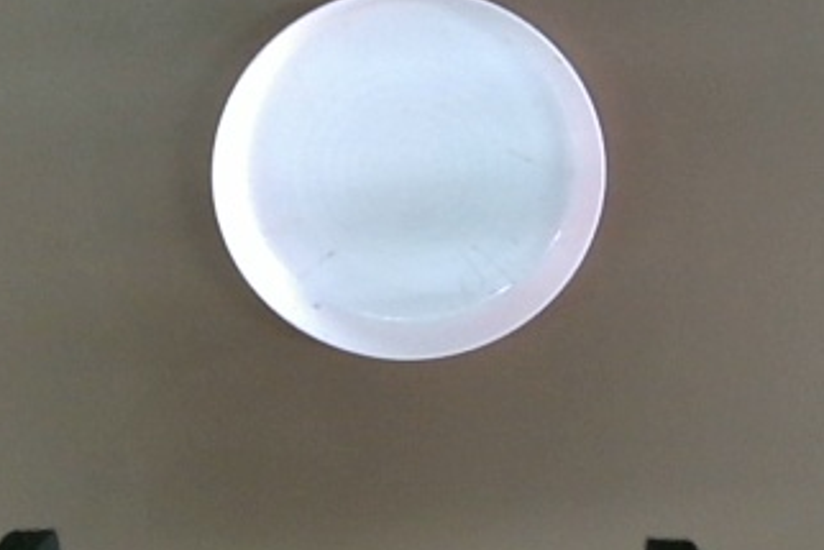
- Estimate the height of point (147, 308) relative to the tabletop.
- 0.0 centimeters
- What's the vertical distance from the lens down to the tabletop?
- 46.3 centimeters
